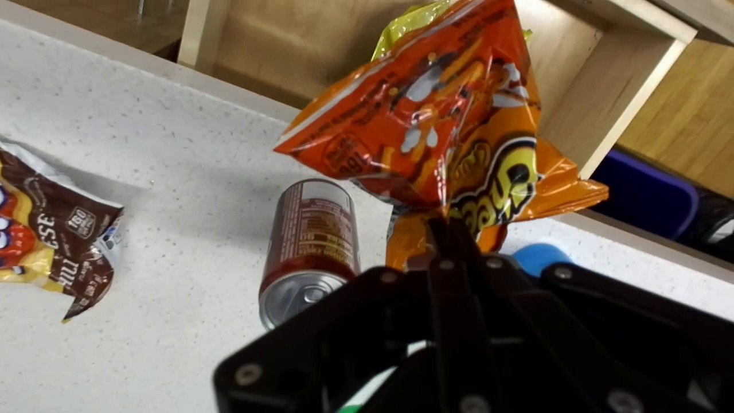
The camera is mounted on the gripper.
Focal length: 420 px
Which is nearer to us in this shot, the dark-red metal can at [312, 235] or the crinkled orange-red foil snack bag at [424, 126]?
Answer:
The crinkled orange-red foil snack bag.
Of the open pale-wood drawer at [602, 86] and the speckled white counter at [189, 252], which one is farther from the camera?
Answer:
The open pale-wood drawer.
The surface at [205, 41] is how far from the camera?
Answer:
Around 32.0cm.
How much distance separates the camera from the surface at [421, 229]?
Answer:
Around 16.6cm.
